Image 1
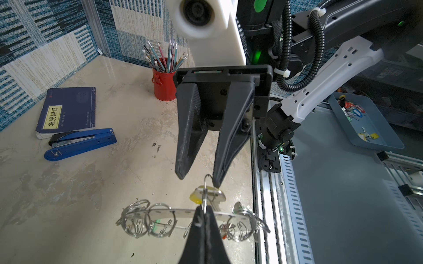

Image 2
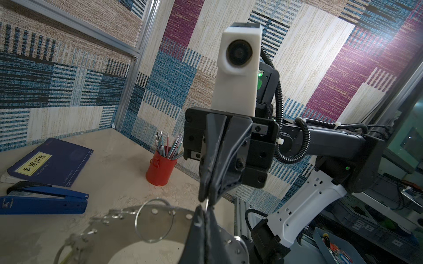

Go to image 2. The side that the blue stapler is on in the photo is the left.
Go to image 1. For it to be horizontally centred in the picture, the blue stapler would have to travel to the right.
